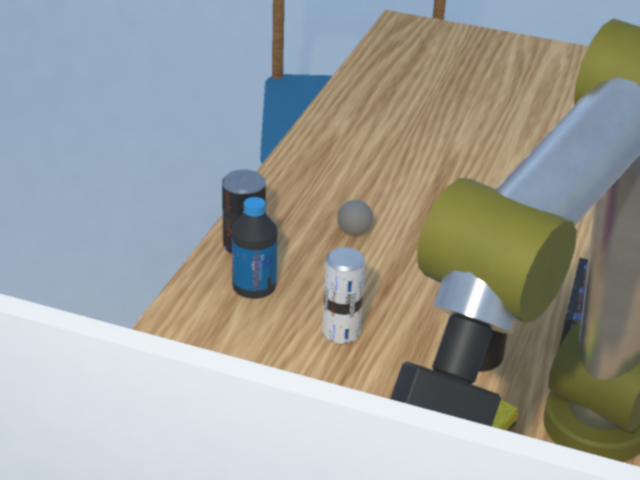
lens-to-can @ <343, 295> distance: 1.6 m.
